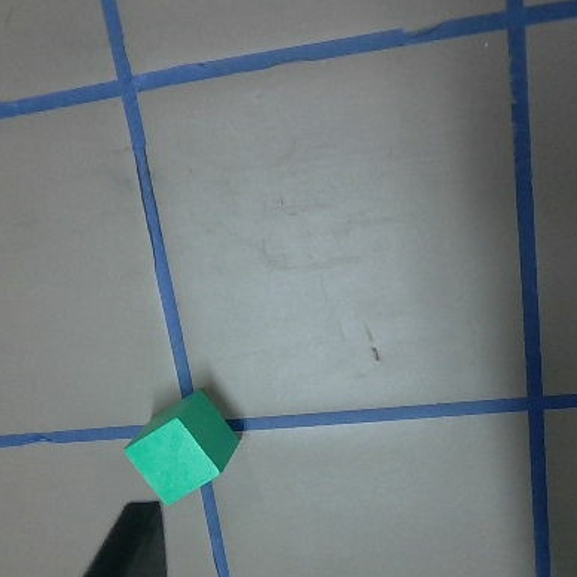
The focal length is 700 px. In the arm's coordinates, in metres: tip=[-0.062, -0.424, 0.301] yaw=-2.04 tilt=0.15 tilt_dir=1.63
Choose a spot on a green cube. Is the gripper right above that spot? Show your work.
Green cube: at (186, 443)
Where the gripper would land: (412, 270)
Offset right in the picture ≈ -0.142 m
Offset up in the picture ≈ -0.105 m
Picture right, in the arm's axes = (cos(yaw), sin(yaw)) = (cos(-2.04), sin(-2.04)) = (-0.452, -0.892)
Picture up, in the arm's axes = (-sin(yaw), cos(yaw)) = (0.892, -0.452)
Move = offset right × picture right + offset up × picture up = -0.142 × (-0.452, -0.892) + (-0.105) × (0.892, -0.452) = (-0.029, 0.174) m
New position = tip + move = (-0.062, -0.424) + (-0.029, 0.174) = (-0.091, -0.250) m
Distance to move = √((-0.029)² + 0.174²) = 0.176 m
Lined up (within 0.02 m)? 0.176 ≥ 0.02, so no
